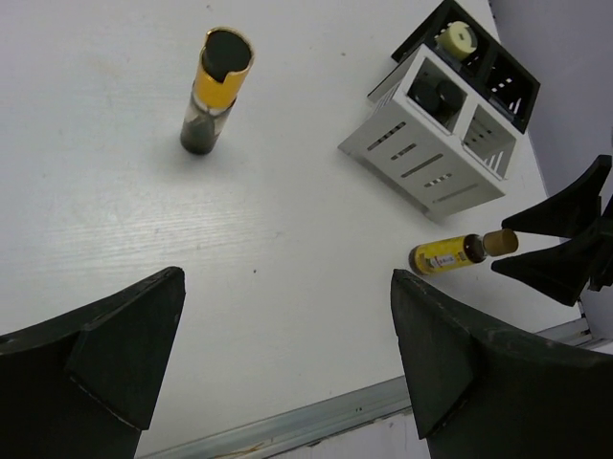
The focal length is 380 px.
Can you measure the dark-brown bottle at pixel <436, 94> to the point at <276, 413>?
About 419 millimeters.

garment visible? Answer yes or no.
No.

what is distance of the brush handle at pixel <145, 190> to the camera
I can't see the brush handle here.

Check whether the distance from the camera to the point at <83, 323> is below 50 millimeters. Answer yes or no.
No.

